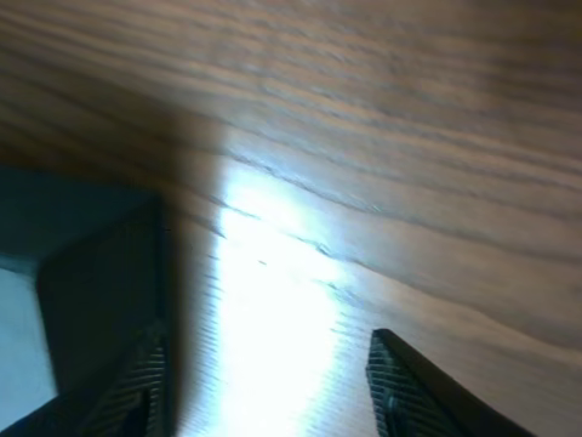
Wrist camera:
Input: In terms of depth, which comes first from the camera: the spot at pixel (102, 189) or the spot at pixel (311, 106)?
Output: the spot at pixel (311, 106)
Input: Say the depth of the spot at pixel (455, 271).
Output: 17.4 centimetres
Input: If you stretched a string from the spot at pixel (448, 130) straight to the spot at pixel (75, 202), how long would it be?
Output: 16.2 centimetres
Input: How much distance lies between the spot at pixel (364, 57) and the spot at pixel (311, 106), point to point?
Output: 2.7 centimetres
